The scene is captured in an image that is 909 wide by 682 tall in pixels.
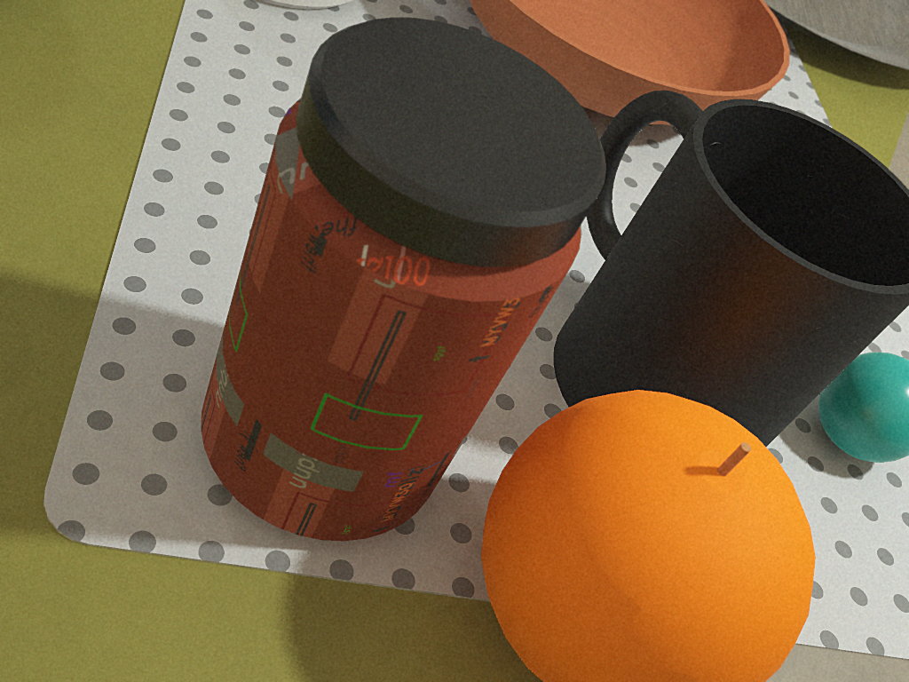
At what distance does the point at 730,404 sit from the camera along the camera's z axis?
295mm

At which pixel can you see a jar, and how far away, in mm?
(392,271), 191 mm

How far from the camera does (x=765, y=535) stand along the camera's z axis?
0.221 m

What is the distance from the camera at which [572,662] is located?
0.224 meters

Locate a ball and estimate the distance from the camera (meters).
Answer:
(869,408), 0.340 meters

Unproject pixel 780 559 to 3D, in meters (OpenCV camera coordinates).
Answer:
(0.073, 0.049, 0.222)

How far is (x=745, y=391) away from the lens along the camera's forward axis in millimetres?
290

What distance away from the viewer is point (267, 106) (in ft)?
1.246

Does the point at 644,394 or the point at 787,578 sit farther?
the point at 644,394

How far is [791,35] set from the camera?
600mm

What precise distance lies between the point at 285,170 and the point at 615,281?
138mm

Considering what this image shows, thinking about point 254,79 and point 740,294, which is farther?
point 254,79

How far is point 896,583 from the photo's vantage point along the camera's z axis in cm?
33.1

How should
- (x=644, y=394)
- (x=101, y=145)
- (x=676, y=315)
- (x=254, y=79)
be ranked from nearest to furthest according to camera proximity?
(x=644, y=394), (x=676, y=315), (x=101, y=145), (x=254, y=79)

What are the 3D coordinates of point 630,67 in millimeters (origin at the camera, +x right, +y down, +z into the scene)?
(88, -136, 492)

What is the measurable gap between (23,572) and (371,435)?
9.1 cm

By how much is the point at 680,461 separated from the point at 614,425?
0.058 ft

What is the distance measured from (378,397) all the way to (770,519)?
9.3 cm

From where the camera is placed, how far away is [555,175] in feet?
0.645
